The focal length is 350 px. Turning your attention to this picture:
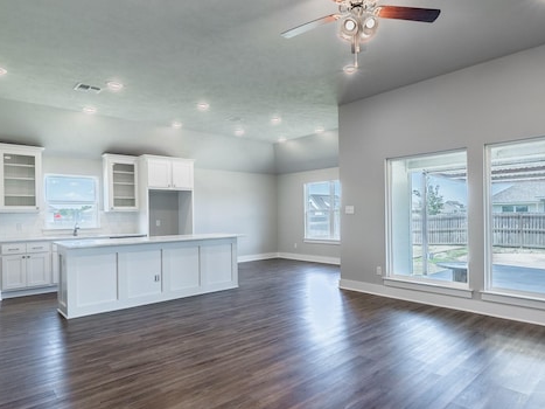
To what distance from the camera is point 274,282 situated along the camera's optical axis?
258 inches

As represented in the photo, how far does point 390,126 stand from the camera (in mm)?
5115

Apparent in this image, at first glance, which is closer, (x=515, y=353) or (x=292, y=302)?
(x=515, y=353)

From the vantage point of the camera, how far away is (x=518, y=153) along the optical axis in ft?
13.0

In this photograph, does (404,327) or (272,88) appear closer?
(404,327)

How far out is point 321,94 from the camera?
5.26 meters

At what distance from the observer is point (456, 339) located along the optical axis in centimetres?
329

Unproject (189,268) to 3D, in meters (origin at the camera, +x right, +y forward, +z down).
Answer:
(-1.28, 5.61, 1.00)

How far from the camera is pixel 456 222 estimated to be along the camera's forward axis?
4.60 m

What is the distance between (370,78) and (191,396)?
4.16 meters

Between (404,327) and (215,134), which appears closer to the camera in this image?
(404,327)

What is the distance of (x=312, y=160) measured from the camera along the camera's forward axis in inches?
350

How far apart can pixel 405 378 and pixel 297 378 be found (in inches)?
33.1

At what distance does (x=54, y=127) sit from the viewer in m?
6.50

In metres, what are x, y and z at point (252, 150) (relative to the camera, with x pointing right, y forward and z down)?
(-0.47, 8.97, -1.37)

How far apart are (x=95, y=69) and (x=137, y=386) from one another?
368 centimetres

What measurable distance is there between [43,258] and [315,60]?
18.2 ft

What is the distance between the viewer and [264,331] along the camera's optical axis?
381 cm

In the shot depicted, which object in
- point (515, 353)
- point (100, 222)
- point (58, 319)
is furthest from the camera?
point (100, 222)

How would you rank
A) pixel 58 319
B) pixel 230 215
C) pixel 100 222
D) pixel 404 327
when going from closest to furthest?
pixel 404 327 < pixel 58 319 < pixel 100 222 < pixel 230 215

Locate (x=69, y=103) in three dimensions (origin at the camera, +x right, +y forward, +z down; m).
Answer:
(-3.15, 5.85, -1.58)

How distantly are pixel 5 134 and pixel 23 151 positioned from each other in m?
0.35

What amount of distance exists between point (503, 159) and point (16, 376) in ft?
17.6
